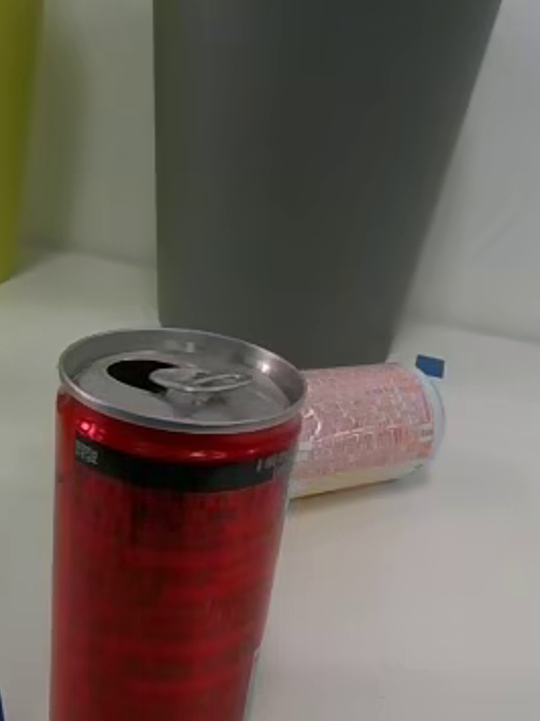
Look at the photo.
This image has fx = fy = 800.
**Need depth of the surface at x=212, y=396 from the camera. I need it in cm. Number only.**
16.5

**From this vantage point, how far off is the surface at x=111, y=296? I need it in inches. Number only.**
22.3

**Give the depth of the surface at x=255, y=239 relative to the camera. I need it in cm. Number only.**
45.1

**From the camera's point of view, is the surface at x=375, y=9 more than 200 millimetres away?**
Yes

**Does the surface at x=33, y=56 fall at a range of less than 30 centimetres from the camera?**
No

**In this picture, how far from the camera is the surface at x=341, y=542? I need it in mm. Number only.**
312

